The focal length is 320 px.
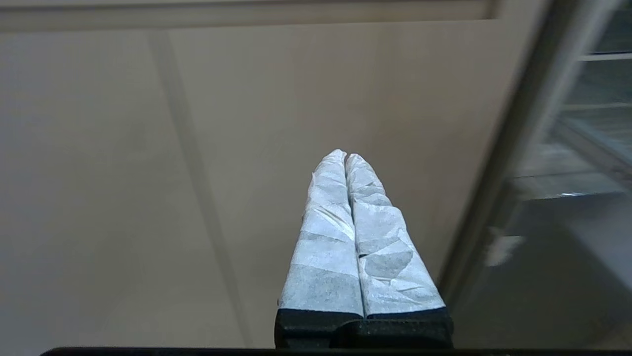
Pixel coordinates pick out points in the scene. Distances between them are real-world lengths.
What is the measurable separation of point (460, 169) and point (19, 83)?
63.0 cm

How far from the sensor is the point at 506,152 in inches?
19.90

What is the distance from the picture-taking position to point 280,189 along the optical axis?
0.533 meters

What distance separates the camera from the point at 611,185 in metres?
0.517

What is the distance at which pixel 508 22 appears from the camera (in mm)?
388

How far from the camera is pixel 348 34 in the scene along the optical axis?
38.7cm

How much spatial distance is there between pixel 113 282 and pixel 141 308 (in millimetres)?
105

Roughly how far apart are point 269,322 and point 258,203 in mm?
403

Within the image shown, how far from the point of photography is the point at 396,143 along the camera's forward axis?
48.7cm

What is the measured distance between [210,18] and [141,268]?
506 millimetres

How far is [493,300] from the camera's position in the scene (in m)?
0.649

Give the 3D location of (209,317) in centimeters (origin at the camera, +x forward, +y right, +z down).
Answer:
(77.3, -25.9, 32.5)

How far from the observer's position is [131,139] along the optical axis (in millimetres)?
461

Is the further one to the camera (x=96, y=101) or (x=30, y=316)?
(x=30, y=316)

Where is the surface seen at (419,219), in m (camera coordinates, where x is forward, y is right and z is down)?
(0.595, 0.191, 0.069)

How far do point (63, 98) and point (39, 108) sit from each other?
4.0 cm

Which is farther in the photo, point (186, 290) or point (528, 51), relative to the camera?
point (186, 290)

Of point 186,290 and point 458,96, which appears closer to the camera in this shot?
point 458,96

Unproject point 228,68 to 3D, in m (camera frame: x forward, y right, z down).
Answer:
(0.405, -0.111, -0.143)

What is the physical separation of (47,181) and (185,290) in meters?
0.338

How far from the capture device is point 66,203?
1.735ft
